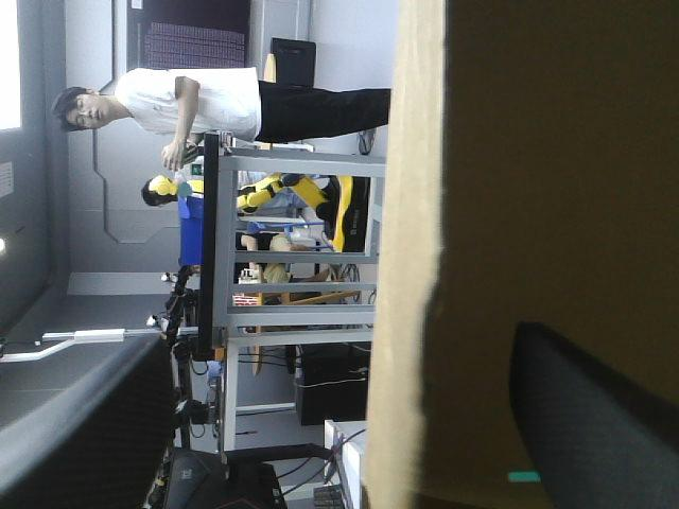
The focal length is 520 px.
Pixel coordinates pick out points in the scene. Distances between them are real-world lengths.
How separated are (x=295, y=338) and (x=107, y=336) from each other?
3.522ft

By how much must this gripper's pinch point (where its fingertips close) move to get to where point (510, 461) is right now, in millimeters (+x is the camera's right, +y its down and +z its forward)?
(43, 28, 14)

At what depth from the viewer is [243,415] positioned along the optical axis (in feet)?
7.796

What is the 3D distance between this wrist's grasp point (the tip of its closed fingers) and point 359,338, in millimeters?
1916

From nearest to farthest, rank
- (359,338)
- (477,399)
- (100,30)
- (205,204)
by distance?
(477,399), (205,204), (359,338), (100,30)

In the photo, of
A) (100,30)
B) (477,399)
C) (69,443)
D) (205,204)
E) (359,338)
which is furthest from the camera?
(100,30)

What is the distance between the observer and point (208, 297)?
162.1cm

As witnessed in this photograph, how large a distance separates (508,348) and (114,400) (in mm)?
93

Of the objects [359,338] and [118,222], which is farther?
[118,222]

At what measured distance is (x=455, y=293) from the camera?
13.4 centimetres

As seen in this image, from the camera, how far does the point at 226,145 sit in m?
1.881

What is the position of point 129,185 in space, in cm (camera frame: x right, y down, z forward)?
(-183.3, -38.8, 471.2)

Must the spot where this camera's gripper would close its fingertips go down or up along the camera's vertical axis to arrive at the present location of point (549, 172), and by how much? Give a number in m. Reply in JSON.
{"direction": "up", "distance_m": 0.046}

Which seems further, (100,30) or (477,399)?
(100,30)

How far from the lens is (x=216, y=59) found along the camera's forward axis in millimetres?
4622

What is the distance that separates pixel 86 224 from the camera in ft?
15.654

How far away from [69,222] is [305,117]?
11.720 feet

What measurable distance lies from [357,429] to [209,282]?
0.679 metres

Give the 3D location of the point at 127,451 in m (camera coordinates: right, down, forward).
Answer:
(-0.038, 0.041, 0.097)

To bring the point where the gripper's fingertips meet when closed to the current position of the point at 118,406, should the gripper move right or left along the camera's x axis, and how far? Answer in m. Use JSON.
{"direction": "left", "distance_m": 0.040}

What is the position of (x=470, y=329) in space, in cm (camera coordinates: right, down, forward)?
(3.4, 2.6, 13.4)

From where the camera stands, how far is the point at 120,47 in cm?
453.9

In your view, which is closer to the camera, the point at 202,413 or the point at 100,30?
the point at 202,413

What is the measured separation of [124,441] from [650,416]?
0.088m

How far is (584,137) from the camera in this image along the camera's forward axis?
0.142 m

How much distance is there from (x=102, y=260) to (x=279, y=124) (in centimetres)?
351.8

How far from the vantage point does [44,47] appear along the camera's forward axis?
4451 mm
